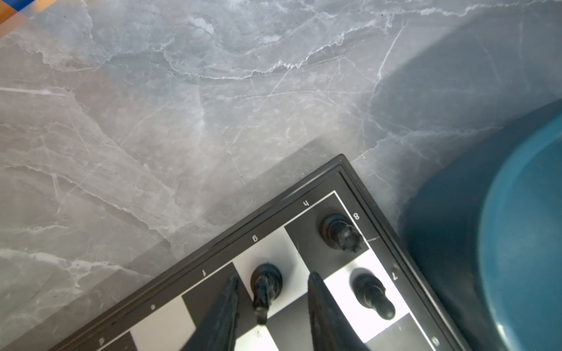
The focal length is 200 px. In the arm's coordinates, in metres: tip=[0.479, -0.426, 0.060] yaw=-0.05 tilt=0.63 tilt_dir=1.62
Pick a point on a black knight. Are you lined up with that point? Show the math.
Black knight: pixel (265, 281)
Going straight down, the gripper lands at: (274, 275)
Offset right in the image ≈ -0.005 m
Offset up in the image ≈ -0.001 m
Image right, in the arm's axes = (cos(yaw), sin(yaw)) = (cos(-0.05), sin(-0.05)) = (0.999, -0.050)
Image up, in the arm's axes = (-sin(yaw), cos(yaw)) = (0.050, 0.999)
Move = offset right · image right + offset up · image up = -0.005 · (0.999, -0.050) + (-0.001) · (0.050, 0.999) = (-0.005, -0.001) m
Target = tip + move = (0.479, -0.426) + (-0.005, -0.001) = (0.474, -0.427) m
Distance to move = √((-0.005)² + (-0.001)²) = 0.005 m
Lined up (within 0.02 m)? 0.005 < 0.02, so yes
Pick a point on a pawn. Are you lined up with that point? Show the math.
Pawn: pixel (372, 293)
Going straight down, the gripper lands at: (274, 275)
Offset right in the image ≈ 0.048 m
Offset up in the image ≈ -0.005 m
Image right, in the arm's axes = (cos(yaw), sin(yaw)) = (cos(-0.05), sin(-0.05)) = (0.999, -0.050)
Image up, in the arm's axes = (-sin(yaw), cos(yaw)) = (0.050, 0.999)
Move = offset right · image right + offset up · image up = 0.048 · (0.999, -0.050) + (-0.005) · (0.050, 0.999) = (0.048, -0.007) m
Target = tip + move = (0.479, -0.426) + (0.048, -0.007) = (0.527, -0.433) m
Distance to move = √(0.048² + (-0.007)²) = 0.049 m
Lined up (within 0.02 m)? 0.049 ≥ 0.02, so no
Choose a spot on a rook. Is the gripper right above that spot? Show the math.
Rook: pixel (341, 232)
Going straight down, the gripper lands at: (274, 275)
Offset right in the image ≈ 0.031 m
Offset up in the image ≈ 0.025 m
Image right, in the arm's axes = (cos(yaw), sin(yaw)) = (cos(-0.05), sin(-0.05)) = (0.999, -0.050)
Image up, in the arm's axes = (-sin(yaw), cos(yaw)) = (0.050, 0.999)
Move = offset right · image right + offset up · image up = 0.031 · (0.999, -0.050) + 0.025 · (0.050, 0.999) = (0.032, 0.023) m
Target = tip + move = (0.479, -0.426) + (0.032, 0.023) = (0.511, -0.403) m
Distance to move = √(0.032² + 0.023²) = 0.039 m
Lined up (within 0.02 m)? 0.039 ≥ 0.02, so no
